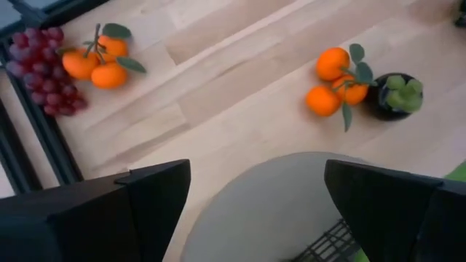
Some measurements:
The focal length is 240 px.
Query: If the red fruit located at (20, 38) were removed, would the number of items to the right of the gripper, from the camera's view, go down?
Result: no
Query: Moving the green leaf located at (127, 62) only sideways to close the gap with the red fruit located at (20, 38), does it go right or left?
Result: left
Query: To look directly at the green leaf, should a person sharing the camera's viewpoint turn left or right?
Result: left
